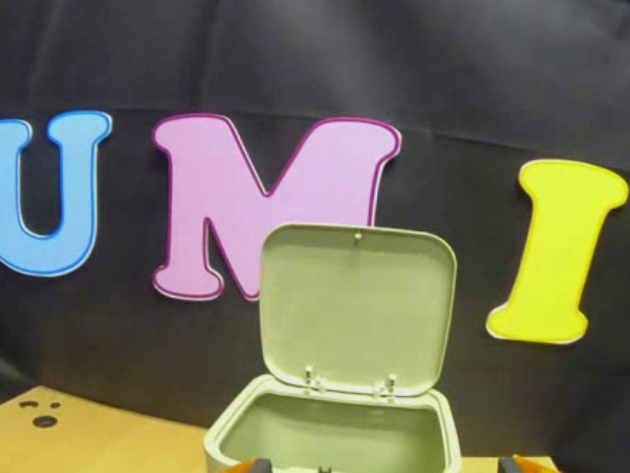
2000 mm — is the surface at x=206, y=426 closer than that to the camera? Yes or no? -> yes
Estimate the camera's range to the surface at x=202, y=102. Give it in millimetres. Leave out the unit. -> 606
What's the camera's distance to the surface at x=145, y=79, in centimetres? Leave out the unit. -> 61.3
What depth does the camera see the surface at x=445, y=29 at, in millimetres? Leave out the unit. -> 541
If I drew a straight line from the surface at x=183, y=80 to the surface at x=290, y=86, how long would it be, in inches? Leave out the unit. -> 6.3
